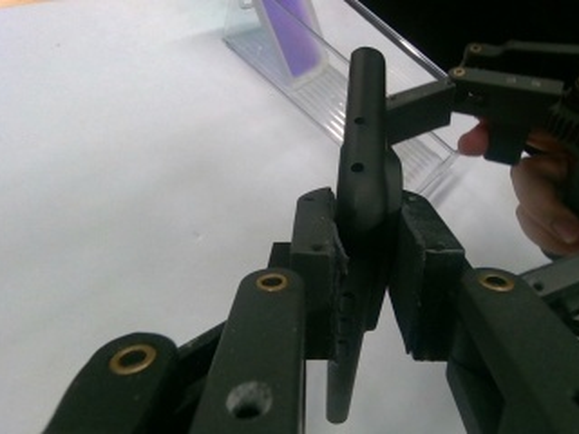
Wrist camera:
From where the camera stands, is the tray seen at x=333, y=89 or the thin case seen at x=368, y=136 closer?
The thin case.
How far is the tray seen at x=333, y=89 away from the thin case seen at x=368, y=136? Roughly is fine.
337 mm.
What distance separates point x=181, y=261 from the camera? Roughly is fine.
260 mm.
What depth would a depth sensor at the camera report for point x=288, y=178? Roughly is fine.
329 mm.
